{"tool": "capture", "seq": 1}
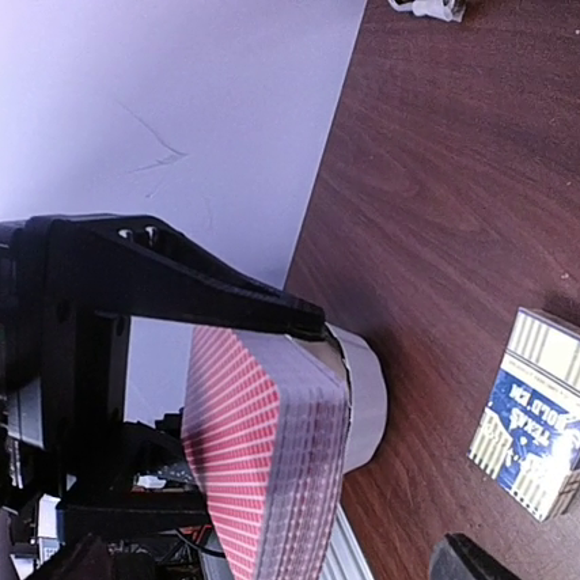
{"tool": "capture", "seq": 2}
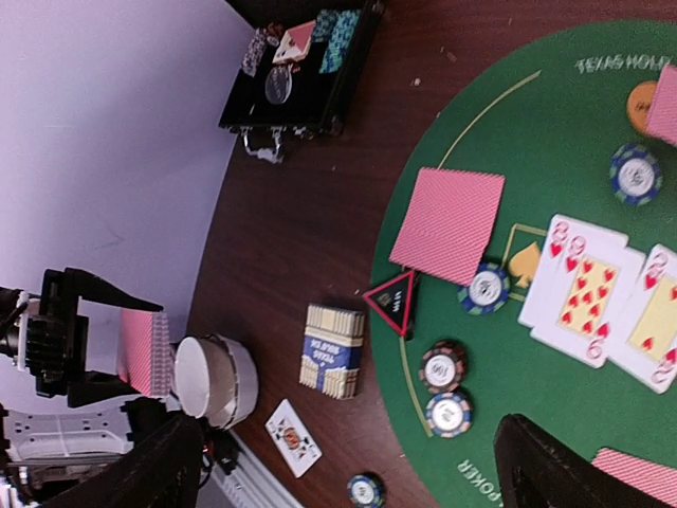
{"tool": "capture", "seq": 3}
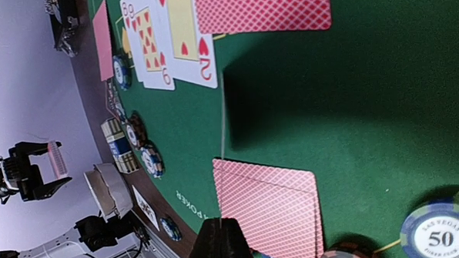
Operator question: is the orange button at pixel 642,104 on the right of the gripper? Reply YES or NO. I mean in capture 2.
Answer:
YES
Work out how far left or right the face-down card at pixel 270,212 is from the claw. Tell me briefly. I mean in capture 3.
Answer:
33 mm to the right, more or less.
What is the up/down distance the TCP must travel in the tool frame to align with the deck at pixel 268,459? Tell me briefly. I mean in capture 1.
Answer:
Estimate: 24 mm up.
